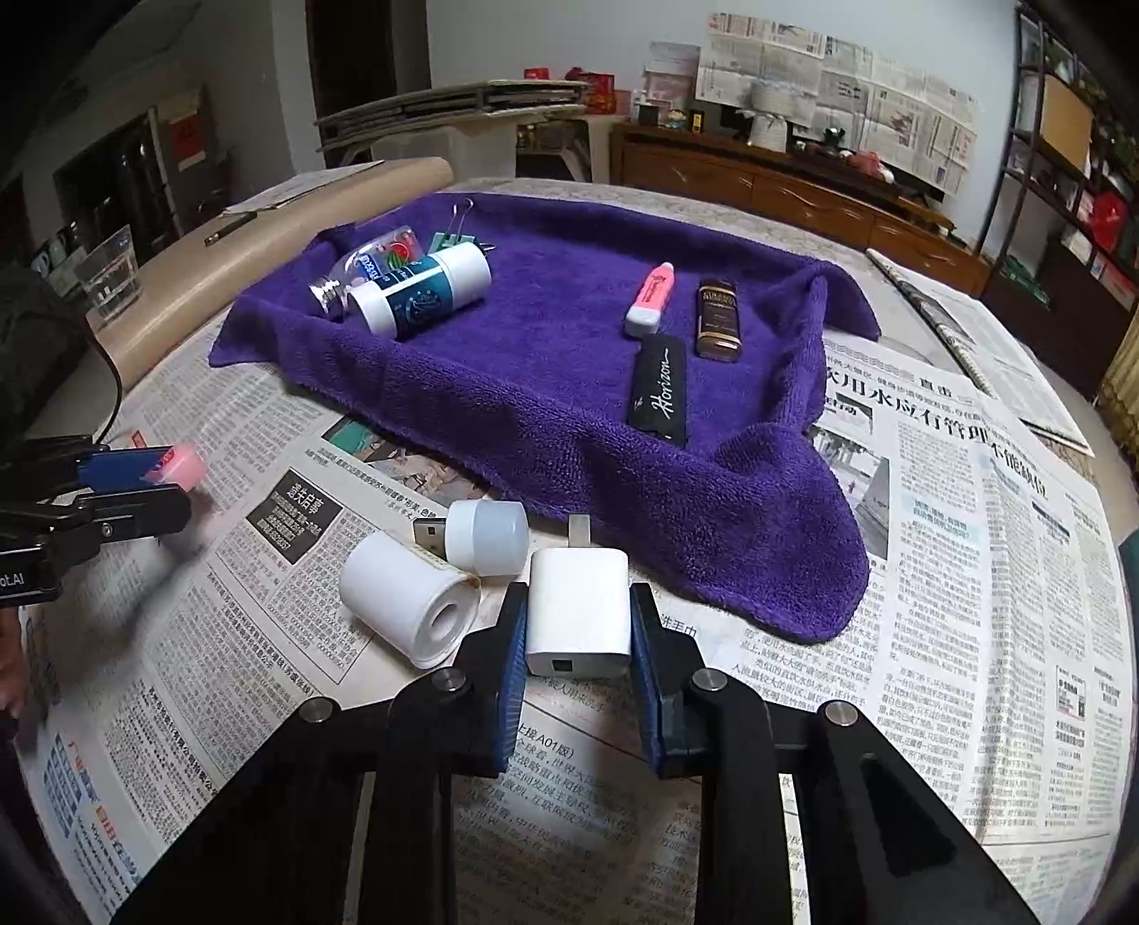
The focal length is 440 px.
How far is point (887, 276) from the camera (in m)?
0.322
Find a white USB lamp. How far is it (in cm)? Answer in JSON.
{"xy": [488, 533], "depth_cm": 11.7}
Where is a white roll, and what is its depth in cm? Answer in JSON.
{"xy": [406, 596], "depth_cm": 10.0}
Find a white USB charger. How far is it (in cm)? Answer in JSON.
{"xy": [579, 611], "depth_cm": 10.0}
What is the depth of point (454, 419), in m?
0.144
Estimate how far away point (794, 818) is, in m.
0.084
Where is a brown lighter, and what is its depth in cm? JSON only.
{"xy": [715, 316], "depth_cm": 20.5}
